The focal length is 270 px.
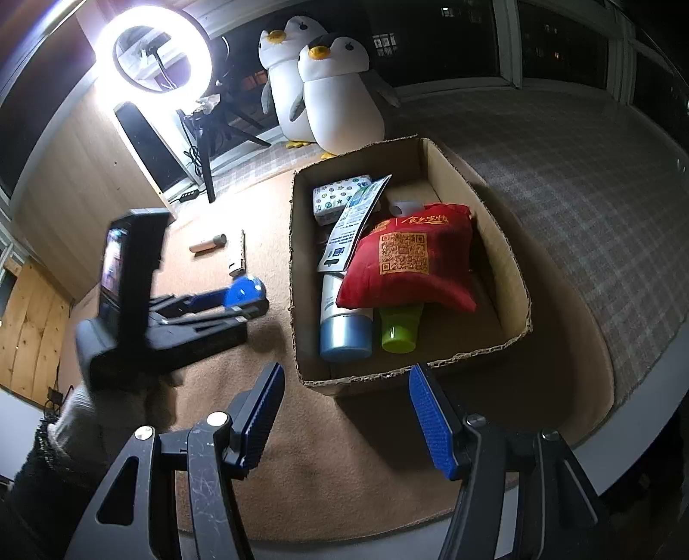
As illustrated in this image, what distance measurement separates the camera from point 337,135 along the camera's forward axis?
1.094 feet

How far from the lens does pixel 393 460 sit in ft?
0.573

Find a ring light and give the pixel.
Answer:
[153,56]

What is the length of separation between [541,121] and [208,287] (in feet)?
2.257

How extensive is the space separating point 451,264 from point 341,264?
0.092 m

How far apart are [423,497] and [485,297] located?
17.3cm

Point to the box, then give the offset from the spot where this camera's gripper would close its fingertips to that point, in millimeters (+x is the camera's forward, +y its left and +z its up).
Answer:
(297, 259), offset (100, 43, 68)

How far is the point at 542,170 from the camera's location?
0.274m

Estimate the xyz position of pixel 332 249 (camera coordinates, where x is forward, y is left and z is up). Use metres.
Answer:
(0.251, 0.012, 0.044)

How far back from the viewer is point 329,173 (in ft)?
0.984

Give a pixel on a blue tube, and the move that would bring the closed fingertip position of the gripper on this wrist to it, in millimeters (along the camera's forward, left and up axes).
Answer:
(345, 319), offset (74, 1, 18)

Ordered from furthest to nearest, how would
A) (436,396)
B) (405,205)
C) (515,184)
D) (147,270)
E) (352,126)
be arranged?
(352,126) → (515,184) → (405,205) → (147,270) → (436,396)

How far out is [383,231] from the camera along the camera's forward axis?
0.201 m

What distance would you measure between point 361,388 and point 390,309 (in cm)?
6.3

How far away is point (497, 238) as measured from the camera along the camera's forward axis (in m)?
0.177

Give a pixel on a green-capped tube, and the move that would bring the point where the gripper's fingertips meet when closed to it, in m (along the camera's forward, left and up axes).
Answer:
(399,330), offset (0.063, -0.039, 0.011)

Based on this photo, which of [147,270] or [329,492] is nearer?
[147,270]

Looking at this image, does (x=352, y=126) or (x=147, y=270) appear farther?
(x=352, y=126)

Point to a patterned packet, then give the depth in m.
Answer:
[340,200], 0.280 m

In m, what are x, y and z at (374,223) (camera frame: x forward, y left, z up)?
(0.230, -0.026, 0.064)

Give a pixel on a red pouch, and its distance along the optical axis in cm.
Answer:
(409, 259), 17.7 cm

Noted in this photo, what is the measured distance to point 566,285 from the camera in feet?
0.635

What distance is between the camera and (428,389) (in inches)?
3.70
